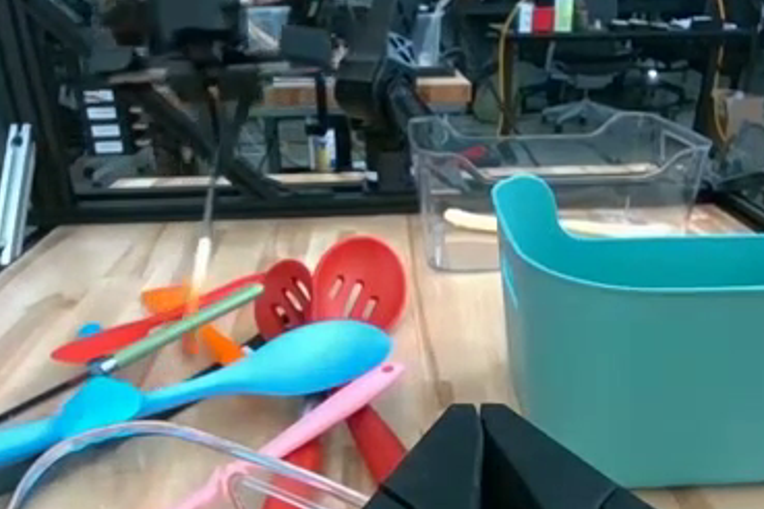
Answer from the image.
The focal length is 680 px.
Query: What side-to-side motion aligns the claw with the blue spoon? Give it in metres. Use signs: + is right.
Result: -0.07
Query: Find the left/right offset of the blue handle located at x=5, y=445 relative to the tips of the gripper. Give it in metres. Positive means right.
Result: -0.23
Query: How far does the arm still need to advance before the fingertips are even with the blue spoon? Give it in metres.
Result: 0.26
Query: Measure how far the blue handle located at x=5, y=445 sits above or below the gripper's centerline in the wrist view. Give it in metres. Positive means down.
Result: 0.12
